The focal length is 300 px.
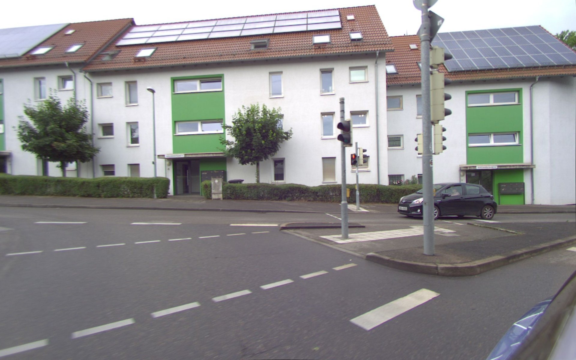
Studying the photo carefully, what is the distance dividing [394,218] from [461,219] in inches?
105

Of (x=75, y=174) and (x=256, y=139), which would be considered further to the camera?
(x=75, y=174)

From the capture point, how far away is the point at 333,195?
1740 cm

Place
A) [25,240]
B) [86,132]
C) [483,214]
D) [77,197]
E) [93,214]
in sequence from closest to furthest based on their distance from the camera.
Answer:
[25,240] → [93,214] → [483,214] → [77,197] → [86,132]

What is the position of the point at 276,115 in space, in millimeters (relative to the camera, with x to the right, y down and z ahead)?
(-436, -3516, 17785)

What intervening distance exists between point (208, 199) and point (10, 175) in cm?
1485

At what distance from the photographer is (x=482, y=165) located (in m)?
19.5

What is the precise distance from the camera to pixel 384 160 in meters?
18.5

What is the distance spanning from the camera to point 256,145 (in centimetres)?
1688

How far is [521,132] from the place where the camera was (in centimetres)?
2053

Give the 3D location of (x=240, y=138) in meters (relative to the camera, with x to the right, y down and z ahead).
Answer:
(-2.46, -2.06, 16.57)

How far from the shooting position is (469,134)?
2074cm

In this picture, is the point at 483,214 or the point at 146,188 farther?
the point at 146,188

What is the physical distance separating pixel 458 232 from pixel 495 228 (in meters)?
1.68

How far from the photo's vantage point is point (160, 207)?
13.7 metres

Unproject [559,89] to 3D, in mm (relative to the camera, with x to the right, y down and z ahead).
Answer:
(18776, -5730, 20282)

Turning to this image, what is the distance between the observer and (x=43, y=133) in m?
17.6

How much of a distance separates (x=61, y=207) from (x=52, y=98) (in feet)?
38.2

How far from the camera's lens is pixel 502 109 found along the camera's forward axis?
20.4 metres

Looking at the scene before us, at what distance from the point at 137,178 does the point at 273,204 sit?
8.02m

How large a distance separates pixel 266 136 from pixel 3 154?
18.9m

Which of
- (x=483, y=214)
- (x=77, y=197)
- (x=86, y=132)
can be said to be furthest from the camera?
(x=86, y=132)

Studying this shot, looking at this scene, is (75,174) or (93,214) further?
(75,174)
